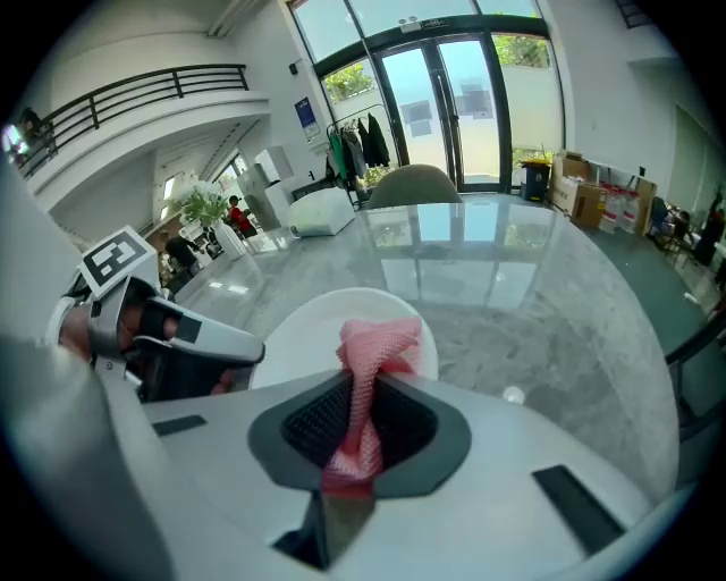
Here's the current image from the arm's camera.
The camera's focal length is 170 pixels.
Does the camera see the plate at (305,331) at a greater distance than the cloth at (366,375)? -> yes
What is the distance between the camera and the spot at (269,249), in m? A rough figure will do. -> Maybe 0.42 m.
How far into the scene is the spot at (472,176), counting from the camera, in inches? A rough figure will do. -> 87 in or so.
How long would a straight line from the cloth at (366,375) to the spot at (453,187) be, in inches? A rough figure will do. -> Close to 22 in.
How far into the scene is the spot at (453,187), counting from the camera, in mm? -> Around 437 mm.
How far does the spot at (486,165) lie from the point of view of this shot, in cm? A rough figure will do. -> Close to 198 cm.
